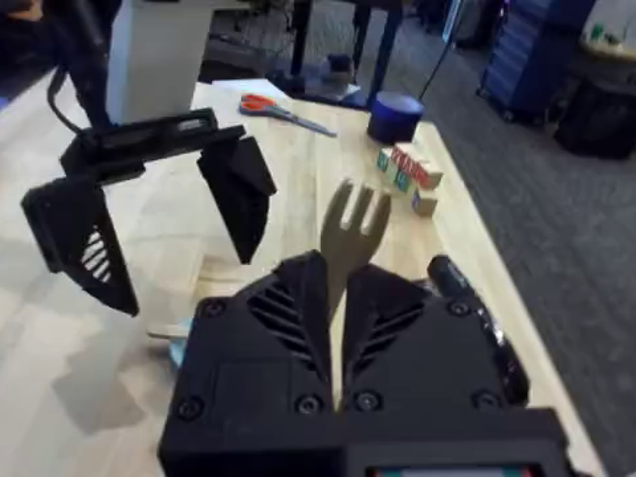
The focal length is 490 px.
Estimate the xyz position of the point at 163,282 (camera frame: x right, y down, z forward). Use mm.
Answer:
(-167, 48, 531)

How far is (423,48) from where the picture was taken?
502.4 centimetres

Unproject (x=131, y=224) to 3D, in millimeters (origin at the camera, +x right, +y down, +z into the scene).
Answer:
(-227, -17, 599)

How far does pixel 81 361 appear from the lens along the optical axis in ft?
1.431

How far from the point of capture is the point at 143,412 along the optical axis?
408 mm

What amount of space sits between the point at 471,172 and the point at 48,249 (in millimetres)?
2833

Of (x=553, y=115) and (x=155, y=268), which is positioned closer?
(x=155, y=268)

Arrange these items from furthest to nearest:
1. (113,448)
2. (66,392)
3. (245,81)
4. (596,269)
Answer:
(596,269), (245,81), (66,392), (113,448)

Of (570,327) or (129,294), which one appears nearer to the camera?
(129,294)

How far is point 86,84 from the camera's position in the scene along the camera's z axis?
1.097 ft

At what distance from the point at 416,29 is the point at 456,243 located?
220.59 inches

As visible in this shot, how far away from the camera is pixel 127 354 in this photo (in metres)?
0.450

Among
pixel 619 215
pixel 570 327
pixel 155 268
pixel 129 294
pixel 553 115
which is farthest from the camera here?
pixel 553 115

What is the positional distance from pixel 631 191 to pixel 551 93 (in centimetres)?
96.9

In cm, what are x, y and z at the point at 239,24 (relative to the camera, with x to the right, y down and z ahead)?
(-70.4, -191.7, 432.2)

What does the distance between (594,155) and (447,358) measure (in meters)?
3.982

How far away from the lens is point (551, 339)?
186.7cm

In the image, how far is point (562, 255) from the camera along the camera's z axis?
2.357 m

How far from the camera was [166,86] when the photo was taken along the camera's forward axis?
0.326 metres

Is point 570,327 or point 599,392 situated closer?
point 599,392

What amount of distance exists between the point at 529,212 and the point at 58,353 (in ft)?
8.577

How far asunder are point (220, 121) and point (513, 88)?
10.916ft

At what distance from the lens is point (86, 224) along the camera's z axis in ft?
1.036
